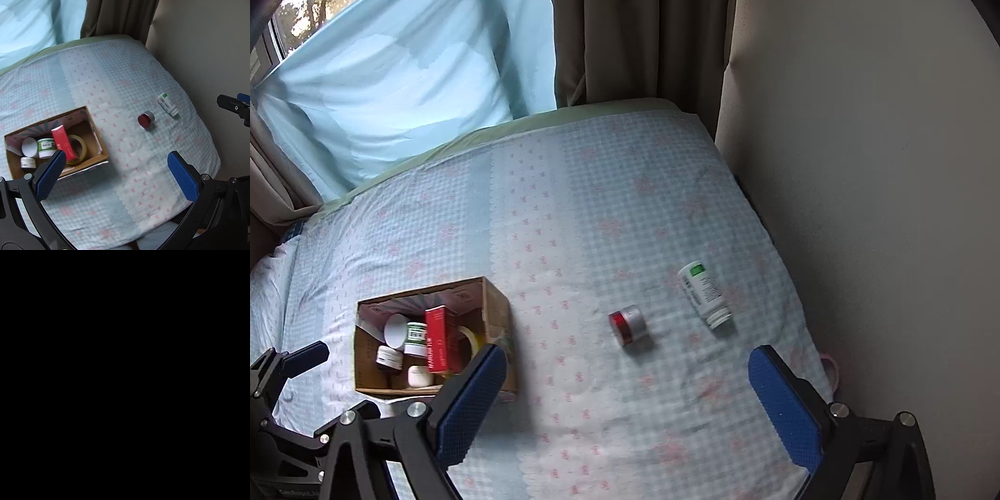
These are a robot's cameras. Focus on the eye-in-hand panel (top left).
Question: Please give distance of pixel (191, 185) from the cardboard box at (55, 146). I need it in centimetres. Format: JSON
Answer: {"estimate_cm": 37.1}

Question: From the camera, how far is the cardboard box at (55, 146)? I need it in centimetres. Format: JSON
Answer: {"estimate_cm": 32.8}

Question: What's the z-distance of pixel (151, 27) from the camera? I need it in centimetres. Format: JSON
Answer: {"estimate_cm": 66.7}

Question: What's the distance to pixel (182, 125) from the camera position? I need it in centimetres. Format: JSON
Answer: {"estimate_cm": 50.0}

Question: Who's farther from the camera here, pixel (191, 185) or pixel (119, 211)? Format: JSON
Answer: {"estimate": "pixel (119, 211)"}

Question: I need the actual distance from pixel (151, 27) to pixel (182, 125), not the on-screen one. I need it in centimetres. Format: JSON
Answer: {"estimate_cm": 75.0}

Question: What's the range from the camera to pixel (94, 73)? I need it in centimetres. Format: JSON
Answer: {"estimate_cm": 49.7}

